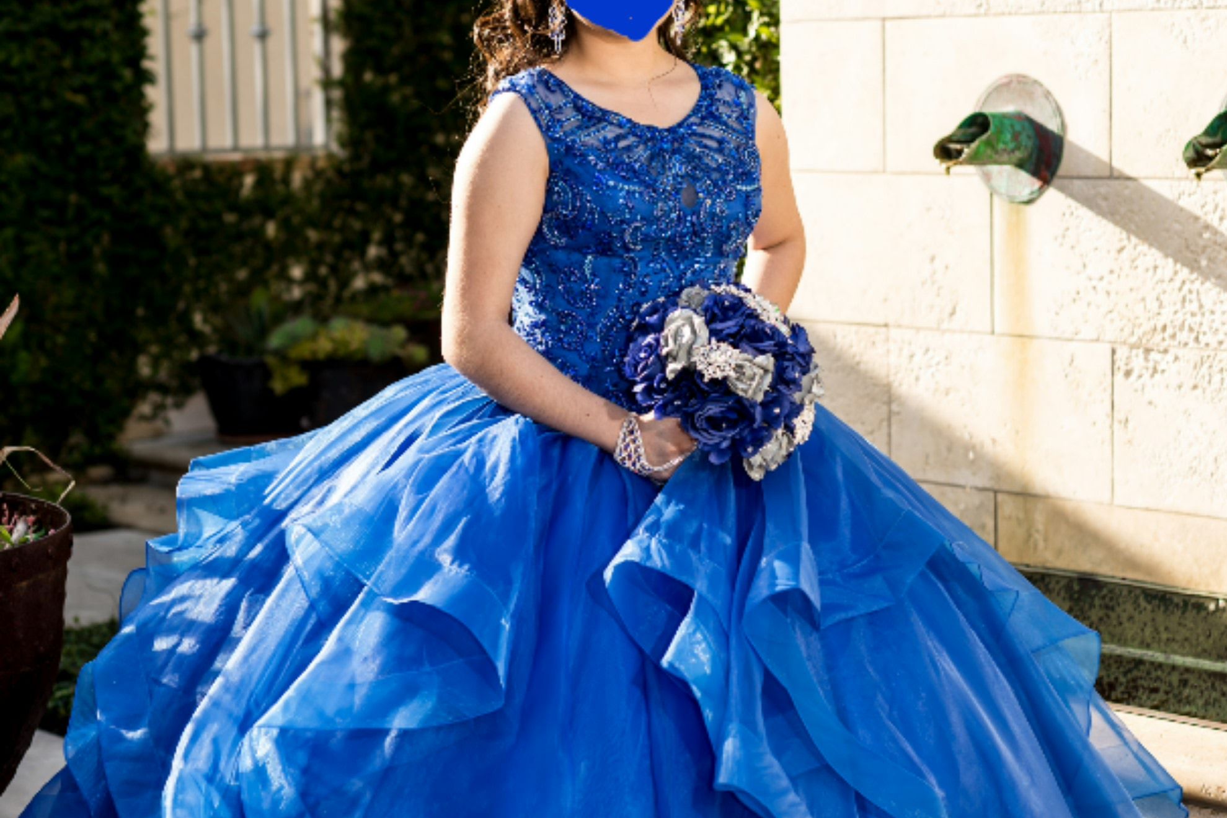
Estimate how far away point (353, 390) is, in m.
8.008
